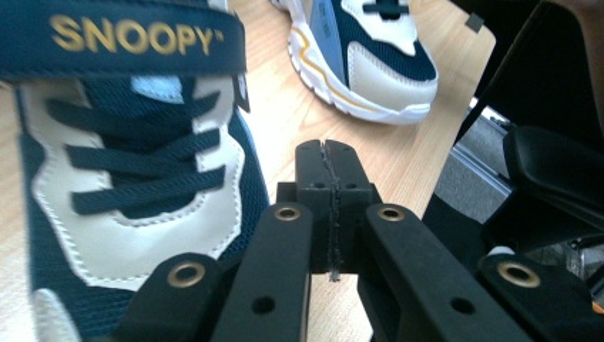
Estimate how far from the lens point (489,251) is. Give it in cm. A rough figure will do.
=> About 34 centimeters.
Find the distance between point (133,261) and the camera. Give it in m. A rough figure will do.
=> About 0.09 meters.
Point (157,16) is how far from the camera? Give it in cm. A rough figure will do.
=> About 8 centimeters.
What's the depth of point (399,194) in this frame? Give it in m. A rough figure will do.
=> About 0.21 meters.
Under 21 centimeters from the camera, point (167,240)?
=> Yes.
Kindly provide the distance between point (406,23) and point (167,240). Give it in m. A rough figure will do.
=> About 0.21 meters.
